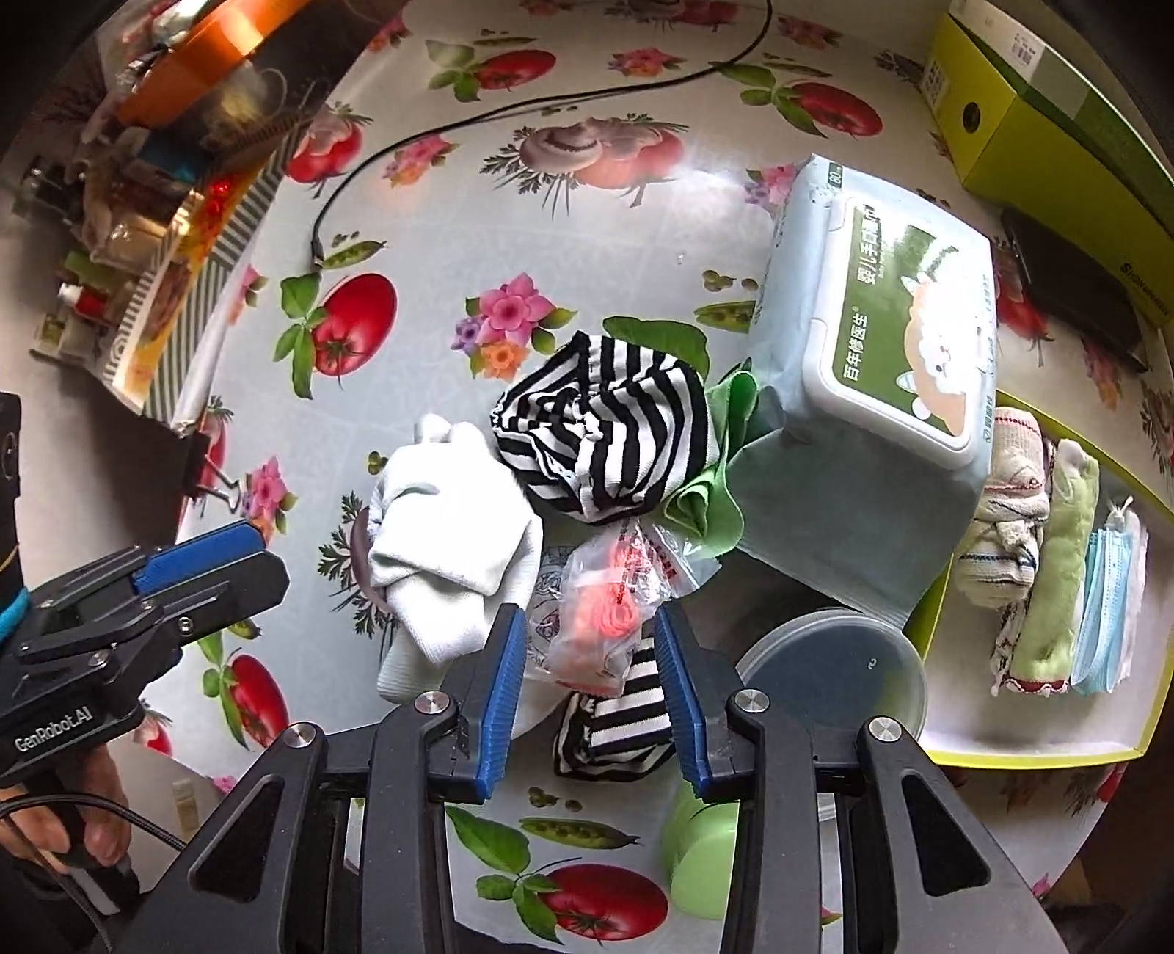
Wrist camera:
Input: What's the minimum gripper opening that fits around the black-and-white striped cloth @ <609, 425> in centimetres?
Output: 7.1 cm
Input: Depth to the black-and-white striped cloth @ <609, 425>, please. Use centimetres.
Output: 15.8 cm
